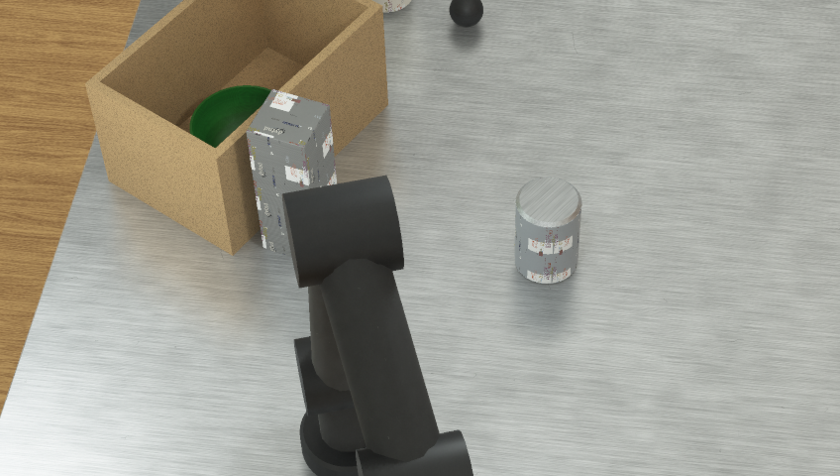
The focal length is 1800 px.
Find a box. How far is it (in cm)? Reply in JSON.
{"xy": [288, 158], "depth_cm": 197.5}
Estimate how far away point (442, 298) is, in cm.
207.2
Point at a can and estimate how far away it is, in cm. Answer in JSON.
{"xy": [547, 230], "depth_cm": 200.3}
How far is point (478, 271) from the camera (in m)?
2.096
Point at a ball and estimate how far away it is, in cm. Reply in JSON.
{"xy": [466, 12], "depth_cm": 232.0}
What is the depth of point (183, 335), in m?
2.049
